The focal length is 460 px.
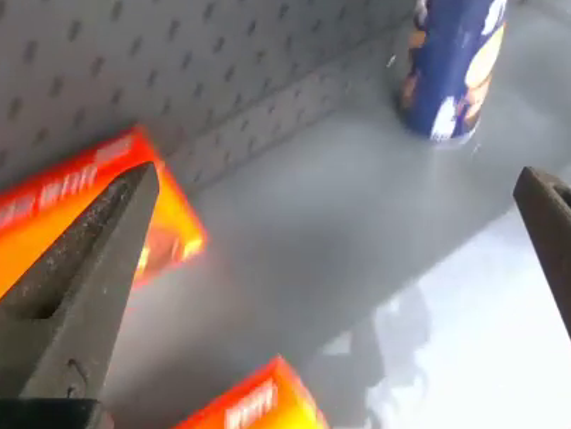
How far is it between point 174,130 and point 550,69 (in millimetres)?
351

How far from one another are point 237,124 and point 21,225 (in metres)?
0.165

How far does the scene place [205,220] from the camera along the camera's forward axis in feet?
1.199

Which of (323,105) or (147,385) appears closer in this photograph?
(147,385)

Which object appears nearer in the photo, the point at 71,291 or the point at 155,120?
the point at 71,291

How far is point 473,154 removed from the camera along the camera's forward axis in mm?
374

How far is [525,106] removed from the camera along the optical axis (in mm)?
402

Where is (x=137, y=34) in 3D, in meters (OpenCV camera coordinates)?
(-0.084, -0.103, 0.266)

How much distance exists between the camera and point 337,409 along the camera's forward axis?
281 millimetres

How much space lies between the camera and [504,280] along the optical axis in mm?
314

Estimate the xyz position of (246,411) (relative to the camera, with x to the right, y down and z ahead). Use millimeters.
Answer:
(-16, 79, 189)

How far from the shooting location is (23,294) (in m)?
0.080

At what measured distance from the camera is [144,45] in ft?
0.896

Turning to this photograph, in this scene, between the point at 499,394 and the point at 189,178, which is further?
the point at 189,178

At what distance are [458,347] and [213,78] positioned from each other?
0.786 ft

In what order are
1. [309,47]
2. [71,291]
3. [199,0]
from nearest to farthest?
1. [71,291]
2. [199,0]
3. [309,47]

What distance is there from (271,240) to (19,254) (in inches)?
6.41

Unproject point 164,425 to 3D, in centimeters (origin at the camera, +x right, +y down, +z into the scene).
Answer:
(-7.4, 13.0, 28.9)

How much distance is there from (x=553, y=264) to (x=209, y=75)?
0.260 m

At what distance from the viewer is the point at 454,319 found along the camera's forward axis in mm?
303

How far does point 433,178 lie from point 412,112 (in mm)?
55

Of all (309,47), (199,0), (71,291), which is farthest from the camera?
(309,47)

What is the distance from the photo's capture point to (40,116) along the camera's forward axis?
268 mm
